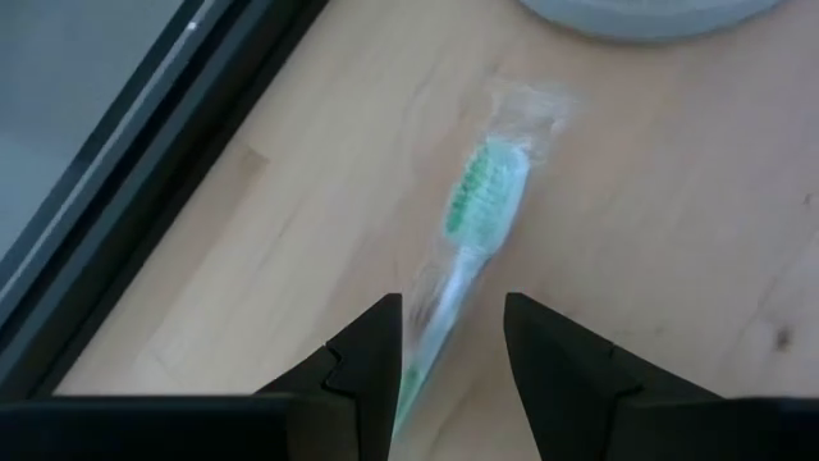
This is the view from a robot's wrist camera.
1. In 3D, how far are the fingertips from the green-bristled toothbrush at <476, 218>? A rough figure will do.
1 inch
